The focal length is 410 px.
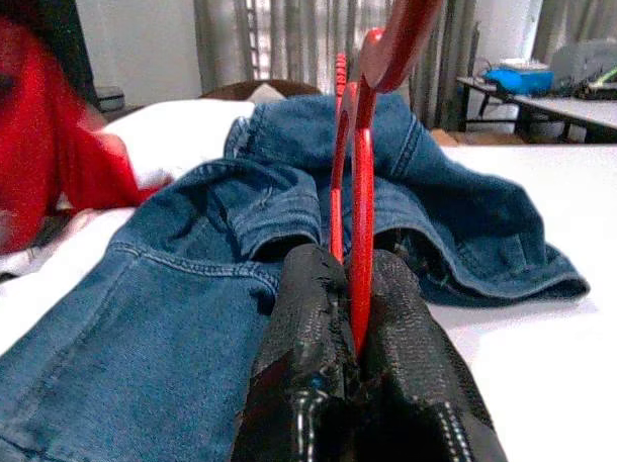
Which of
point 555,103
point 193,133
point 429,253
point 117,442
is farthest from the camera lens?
point 555,103

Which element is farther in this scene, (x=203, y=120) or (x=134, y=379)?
(x=203, y=120)

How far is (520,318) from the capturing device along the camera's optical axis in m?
0.285

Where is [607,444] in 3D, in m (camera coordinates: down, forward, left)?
(0.103, 0.196, -0.145)

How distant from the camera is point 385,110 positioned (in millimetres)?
305

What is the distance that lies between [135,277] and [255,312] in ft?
0.257

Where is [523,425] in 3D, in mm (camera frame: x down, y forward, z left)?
(100, 207, -110)

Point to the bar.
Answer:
(359, 192)

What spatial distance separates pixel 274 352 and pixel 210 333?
185 millimetres

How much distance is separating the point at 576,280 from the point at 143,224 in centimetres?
32.6

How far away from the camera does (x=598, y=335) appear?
26.7cm

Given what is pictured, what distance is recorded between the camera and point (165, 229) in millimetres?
304

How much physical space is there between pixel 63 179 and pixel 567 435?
405mm

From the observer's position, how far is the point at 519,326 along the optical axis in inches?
10.95

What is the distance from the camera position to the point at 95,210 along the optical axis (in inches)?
13.86

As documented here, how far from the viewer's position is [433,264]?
0.284m

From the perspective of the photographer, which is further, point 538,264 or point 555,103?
point 555,103

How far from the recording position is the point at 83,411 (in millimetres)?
198
